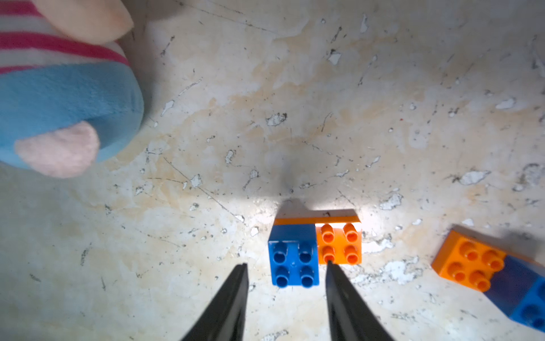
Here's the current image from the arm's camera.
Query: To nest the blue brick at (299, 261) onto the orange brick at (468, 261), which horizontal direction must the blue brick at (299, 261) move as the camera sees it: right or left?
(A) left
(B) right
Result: B
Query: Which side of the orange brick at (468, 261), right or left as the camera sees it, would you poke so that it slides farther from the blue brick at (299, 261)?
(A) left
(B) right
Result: A
